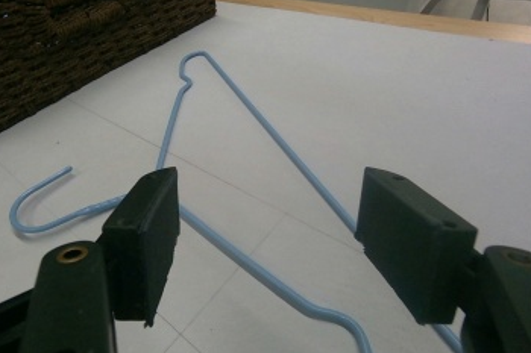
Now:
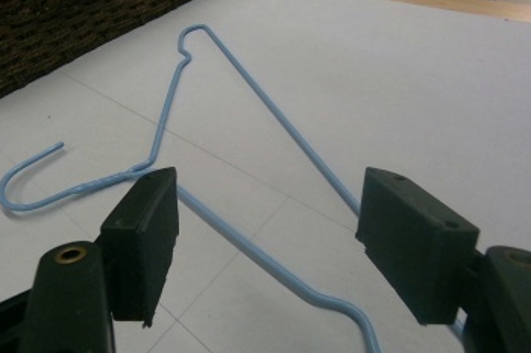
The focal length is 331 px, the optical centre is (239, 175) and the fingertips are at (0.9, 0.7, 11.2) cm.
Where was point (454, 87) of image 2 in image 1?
[444, 105]
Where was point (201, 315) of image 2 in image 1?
[203, 329]
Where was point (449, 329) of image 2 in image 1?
[441, 338]
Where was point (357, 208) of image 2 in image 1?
[352, 223]
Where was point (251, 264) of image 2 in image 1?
[249, 279]
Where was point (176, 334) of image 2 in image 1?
[180, 347]
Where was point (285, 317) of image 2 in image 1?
[283, 329]
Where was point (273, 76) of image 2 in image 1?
[270, 99]
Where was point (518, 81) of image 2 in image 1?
[505, 98]
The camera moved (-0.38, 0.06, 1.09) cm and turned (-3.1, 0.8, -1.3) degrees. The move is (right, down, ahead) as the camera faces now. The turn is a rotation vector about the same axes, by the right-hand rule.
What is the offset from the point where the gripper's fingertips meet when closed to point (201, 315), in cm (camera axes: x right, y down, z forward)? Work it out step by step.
Same point in image 1: (203, 329)
Lens distortion: small
Corrected for the turn = (203, 329) rotated by (3.1, -0.8, 1.3) degrees = (196, 307)
Shift in y = 307 - 315 = -8 px, too small to triangulate
Depth ~ 15.6 cm
Right of the camera = (x - centre x) * depth / focal length = (201 - 239) * 15.6 / 331 = -1.8 cm
Down from the camera = (y - centre y) * depth / focal length = (315 - 175) * 15.6 / 331 = 6.6 cm
From the fingertips = (right, down, depth) - fingertips = (-1.8, 6.6, 15.6) - (0.9, 0.7, 11.2) = (-2.7, 5.9, 4.4) cm
Between the fingers? no
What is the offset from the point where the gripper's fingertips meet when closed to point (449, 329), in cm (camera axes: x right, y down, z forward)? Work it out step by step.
Same point in image 1: (441, 338)
Lens distortion: small
Corrected for the turn = (441, 338) rotated by (3.1, -0.8, 1.3) degrees = (426, 319)
Shift in x = 426 - 449 = -23 px
Pixels from centre = 426 - 239 = 187 px
Depth = (focal length * move right - pixels from centre * move ahead) / shift = (331 * (-0.38) - 187 * 1.09) / (-23) = (-125.78 - 203.83) / (-23) = -329.61 / (-23) = 14.3 cm
Right of the camera ~ 9.2 cm
Down from the camera ~ 6.8 cm
From the fingertips = (right, down, depth) - fingertips = (9.2, 6.8, 14.3) - (0.9, 0.7, 11.2) = (8.3, 6.1, 3.1) cm
Between the fingers? no
